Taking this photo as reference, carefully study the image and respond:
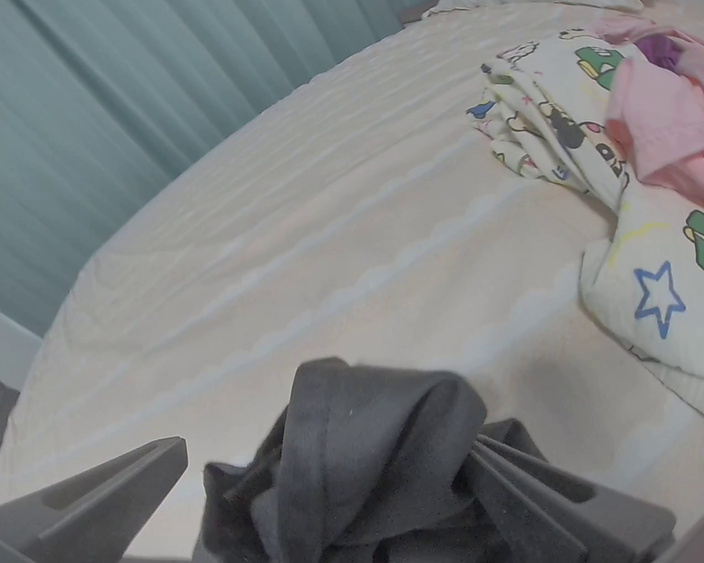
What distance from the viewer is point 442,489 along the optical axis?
0.07 metres

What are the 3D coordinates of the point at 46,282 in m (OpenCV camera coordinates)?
(-1.899, -0.023, 1.174)

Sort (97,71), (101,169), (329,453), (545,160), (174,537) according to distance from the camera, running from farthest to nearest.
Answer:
(101,169) → (97,71) → (545,160) → (174,537) → (329,453)

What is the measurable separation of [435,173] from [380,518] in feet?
0.74

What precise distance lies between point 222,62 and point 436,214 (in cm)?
124.1

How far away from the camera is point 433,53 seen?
0.45 meters

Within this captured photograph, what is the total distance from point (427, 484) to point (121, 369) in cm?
33.5

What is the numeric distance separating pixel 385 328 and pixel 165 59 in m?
1.35

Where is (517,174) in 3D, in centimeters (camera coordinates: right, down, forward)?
(11.8, -7.5, 18.6)

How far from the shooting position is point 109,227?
115.7 centimetres

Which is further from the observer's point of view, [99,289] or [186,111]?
[186,111]

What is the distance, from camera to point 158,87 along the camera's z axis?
0.88m

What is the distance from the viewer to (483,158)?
0.21 metres

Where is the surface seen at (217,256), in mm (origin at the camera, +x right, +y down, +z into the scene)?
(-151, -29, 299)

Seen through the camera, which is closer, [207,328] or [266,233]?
[207,328]

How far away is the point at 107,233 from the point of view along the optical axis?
1168 mm

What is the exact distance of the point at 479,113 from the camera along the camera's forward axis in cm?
22.8

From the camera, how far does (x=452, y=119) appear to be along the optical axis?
0.873ft

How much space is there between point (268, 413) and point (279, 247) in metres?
0.15

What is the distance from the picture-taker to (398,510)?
75mm

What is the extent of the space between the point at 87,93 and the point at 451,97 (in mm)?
1401

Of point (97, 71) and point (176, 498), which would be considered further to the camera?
point (97, 71)

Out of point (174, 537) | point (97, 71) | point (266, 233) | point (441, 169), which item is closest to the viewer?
point (174, 537)
